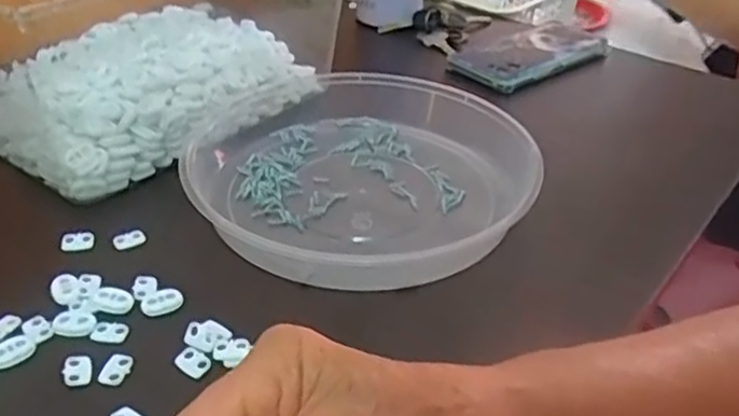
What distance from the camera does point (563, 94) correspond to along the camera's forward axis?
772 mm

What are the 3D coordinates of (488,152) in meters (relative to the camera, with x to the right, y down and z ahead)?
(0.089, -0.041, 0.532)

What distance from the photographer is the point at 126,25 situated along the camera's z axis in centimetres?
71.4

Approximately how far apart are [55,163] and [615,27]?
84.7 cm

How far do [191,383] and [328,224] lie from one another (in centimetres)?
14.9

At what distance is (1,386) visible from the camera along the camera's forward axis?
352mm

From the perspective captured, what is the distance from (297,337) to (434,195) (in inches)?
10.82

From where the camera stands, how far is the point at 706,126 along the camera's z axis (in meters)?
0.71

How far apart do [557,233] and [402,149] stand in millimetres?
136

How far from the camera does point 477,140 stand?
0.54 meters

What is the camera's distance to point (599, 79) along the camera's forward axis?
2.429 feet

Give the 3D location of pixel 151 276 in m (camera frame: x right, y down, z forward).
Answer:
(-0.128, 0.040, 0.417)

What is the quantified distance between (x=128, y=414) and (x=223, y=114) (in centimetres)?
26.1

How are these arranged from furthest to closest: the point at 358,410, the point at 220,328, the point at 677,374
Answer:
the point at 220,328, the point at 677,374, the point at 358,410

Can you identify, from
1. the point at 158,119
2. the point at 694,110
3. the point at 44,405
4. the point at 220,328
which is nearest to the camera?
the point at 44,405

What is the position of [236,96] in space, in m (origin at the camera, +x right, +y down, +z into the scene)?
(-0.103, -0.086, 0.549)

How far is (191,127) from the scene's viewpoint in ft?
1.71

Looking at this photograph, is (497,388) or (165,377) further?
(165,377)

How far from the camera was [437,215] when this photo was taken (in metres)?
0.48

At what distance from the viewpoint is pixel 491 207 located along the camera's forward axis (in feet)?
1.62

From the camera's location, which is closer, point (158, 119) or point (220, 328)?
point (220, 328)

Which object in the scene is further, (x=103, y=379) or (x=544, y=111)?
(x=544, y=111)

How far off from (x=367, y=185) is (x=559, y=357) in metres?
0.26
